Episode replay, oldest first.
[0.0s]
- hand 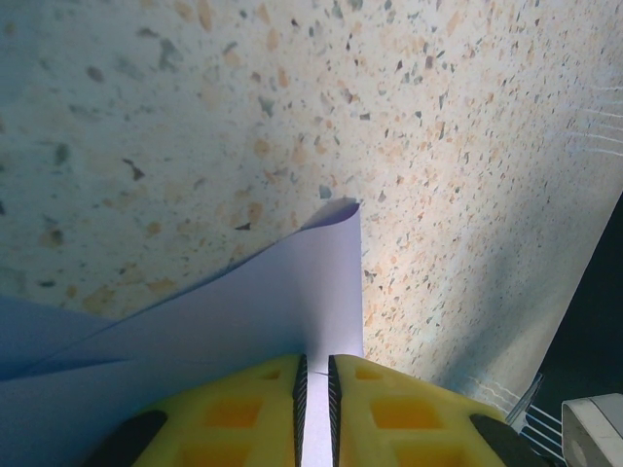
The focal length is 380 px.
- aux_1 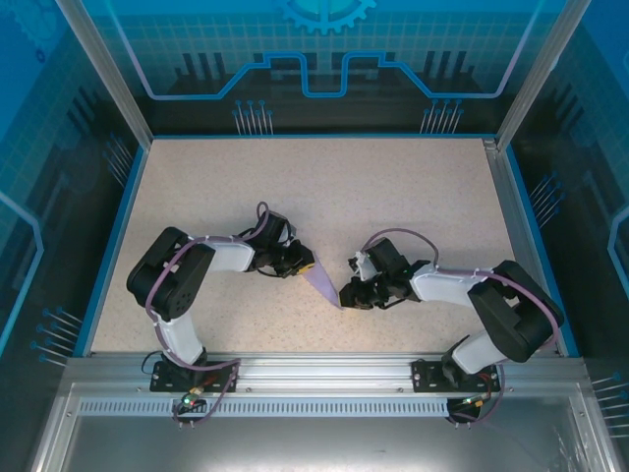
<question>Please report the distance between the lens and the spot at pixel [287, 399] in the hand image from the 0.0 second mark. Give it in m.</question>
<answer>0.07 metres</answer>
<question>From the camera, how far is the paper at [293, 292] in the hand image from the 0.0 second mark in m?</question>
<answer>0.08 metres</answer>
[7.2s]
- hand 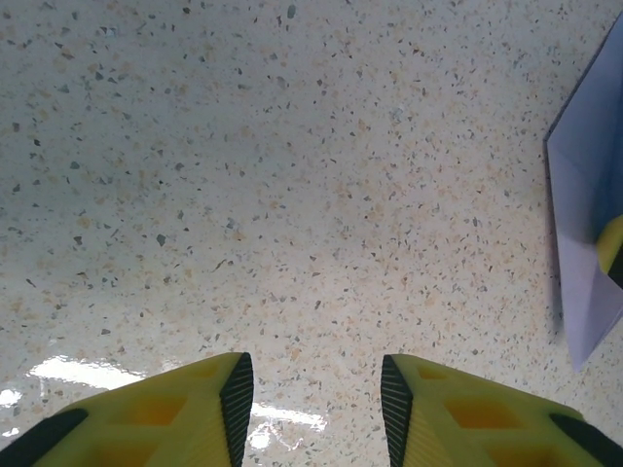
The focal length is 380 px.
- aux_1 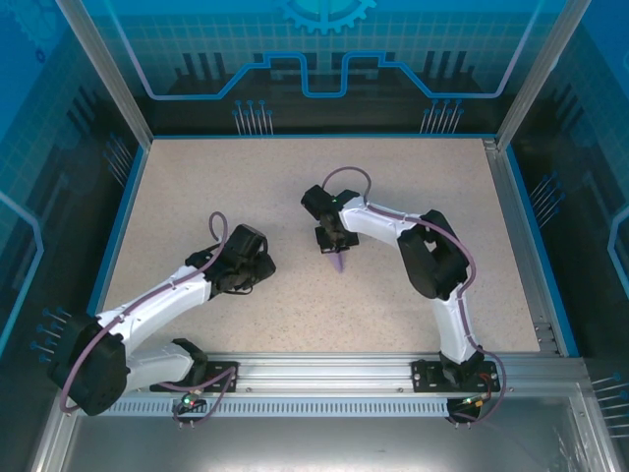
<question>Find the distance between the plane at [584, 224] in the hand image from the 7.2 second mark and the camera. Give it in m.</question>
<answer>0.23 metres</answer>
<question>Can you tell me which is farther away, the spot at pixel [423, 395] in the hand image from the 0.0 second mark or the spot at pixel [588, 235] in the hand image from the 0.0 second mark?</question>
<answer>the spot at pixel [588, 235] in the hand image from the 0.0 second mark</answer>
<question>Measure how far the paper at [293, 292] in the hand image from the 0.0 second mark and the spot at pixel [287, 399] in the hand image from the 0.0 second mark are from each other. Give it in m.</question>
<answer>0.02 metres</answer>
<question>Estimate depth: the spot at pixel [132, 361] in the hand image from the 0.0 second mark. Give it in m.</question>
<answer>0.06 metres</answer>
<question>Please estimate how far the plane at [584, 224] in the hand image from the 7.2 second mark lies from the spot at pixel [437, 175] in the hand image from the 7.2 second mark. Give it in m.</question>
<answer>0.12 metres</answer>
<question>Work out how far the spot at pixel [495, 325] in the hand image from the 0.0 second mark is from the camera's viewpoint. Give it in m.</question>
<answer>0.24 metres</answer>
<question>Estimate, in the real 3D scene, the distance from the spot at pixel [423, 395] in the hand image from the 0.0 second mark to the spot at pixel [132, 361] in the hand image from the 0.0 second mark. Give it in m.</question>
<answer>0.05 metres</answer>
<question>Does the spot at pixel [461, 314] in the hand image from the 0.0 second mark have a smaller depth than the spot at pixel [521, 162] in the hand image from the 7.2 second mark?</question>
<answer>yes</answer>
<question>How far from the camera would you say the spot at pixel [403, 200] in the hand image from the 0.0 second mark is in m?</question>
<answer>0.10 metres</answer>
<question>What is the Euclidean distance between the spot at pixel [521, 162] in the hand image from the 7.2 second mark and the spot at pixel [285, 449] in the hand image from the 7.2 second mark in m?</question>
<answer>0.19 metres</answer>
